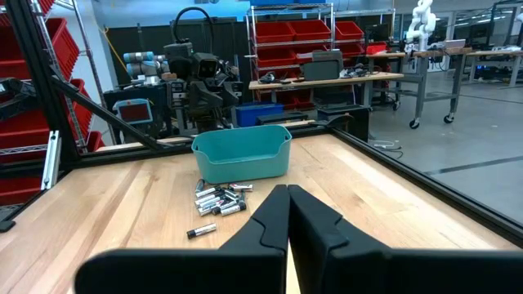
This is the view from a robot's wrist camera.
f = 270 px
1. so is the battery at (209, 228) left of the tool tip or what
Yep.
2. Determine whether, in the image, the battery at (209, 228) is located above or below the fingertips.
Below.
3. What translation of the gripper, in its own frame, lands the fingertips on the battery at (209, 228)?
Left by 91 mm, down by 192 mm and forward by 229 mm.
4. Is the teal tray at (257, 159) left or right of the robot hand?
Left.
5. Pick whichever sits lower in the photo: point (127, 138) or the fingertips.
The fingertips.
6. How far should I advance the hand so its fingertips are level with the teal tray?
400 mm.
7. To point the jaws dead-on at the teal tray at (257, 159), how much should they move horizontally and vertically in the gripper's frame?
Left by 25 mm and down by 153 mm.
